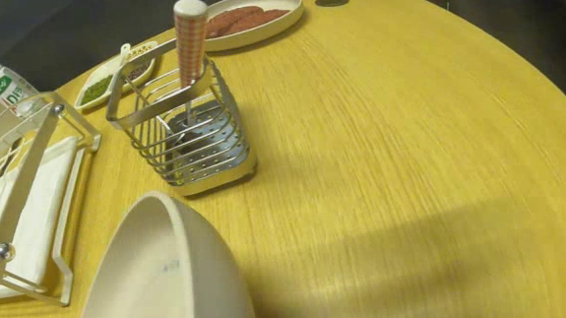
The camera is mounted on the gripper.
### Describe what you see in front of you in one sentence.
A yellow wood-grain table holds a metal wire basket with a utensil in it, a smooth white rounded object up close, a white rack on the left, and dishes of food toward the back.

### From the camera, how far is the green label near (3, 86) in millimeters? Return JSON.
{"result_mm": 366}

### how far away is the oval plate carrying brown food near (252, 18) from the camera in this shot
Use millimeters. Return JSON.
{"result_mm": 456}

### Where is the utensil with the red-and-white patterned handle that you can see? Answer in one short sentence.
It is standing in the metal wire basket.

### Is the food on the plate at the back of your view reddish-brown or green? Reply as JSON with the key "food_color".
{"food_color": "reddish-brown"}

